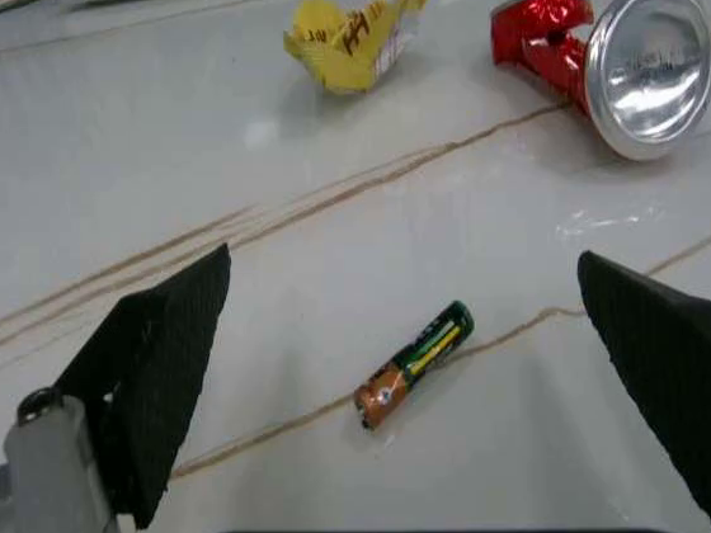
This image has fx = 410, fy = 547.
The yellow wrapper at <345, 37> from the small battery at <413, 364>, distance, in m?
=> It's about 0.160 m.
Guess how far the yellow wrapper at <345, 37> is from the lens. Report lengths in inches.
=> Estimated at 8.9 in.
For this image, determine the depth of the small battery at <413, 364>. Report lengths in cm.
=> Its depth is about 12.1 cm.
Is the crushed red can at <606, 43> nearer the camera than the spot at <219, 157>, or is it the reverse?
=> I'd say the crushed red can at <606, 43>.
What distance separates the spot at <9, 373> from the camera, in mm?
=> 144 mm.
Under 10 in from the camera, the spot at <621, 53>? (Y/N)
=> Y.
